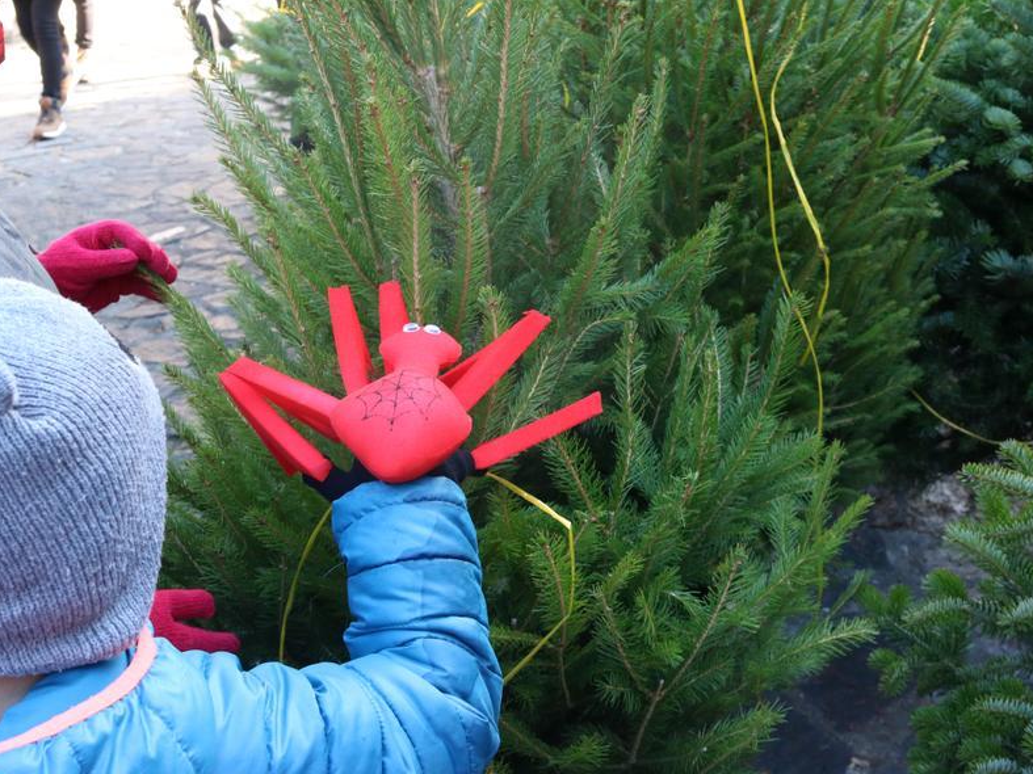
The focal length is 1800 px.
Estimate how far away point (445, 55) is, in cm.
124.6
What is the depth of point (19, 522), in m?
0.884
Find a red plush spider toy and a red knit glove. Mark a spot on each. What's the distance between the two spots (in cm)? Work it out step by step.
Red plush spider toy: at (397, 398), depth ≈ 100.3 cm
Red knit glove: at (105, 264), depth ≈ 138.5 cm
Gap across the image ≈ 23.7 cm
Depth gap = 138.5 - 100.3 = 38.2 cm
Distance = √(gap across the image² + depth gap²) = √(23.7² + 38.2²) = 45.0 cm
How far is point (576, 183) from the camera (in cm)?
130.9
